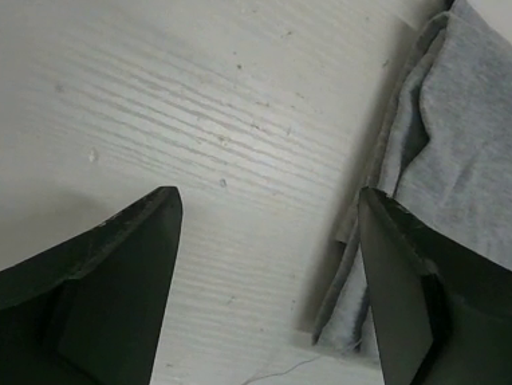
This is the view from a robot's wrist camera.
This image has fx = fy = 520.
> how far r the fingers from the garment @ <485, 150>
(in cm)
15.3
